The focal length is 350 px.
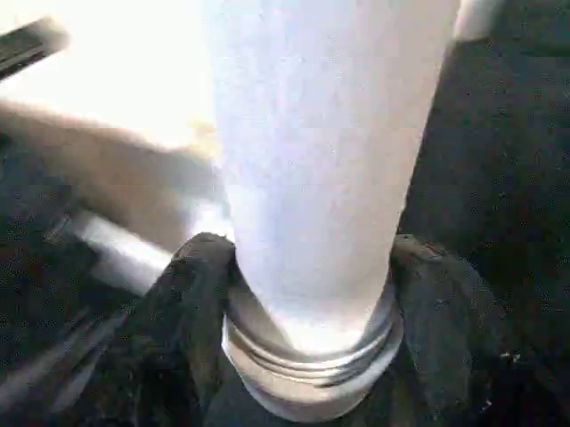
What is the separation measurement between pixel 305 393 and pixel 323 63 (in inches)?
3.13

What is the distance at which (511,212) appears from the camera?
182 millimetres

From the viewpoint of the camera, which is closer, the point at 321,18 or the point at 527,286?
the point at 321,18

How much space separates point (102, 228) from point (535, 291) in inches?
8.45

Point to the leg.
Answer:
(321, 133)

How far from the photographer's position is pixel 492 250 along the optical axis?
173 mm

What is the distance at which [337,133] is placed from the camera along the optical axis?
5.3 cm

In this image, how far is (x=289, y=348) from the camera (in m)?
0.087

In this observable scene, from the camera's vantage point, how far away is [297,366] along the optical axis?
0.088 m

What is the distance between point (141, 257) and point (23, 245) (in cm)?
6.0

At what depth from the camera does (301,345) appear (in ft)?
0.282

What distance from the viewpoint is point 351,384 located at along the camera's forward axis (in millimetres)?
91

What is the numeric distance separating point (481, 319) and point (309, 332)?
0.121 ft

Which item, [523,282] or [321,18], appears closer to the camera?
[321,18]

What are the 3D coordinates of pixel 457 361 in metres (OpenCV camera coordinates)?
(0.036, 0.031, 0.073)

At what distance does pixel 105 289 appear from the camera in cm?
15.9

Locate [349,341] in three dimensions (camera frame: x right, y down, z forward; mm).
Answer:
(16, 31, 87)
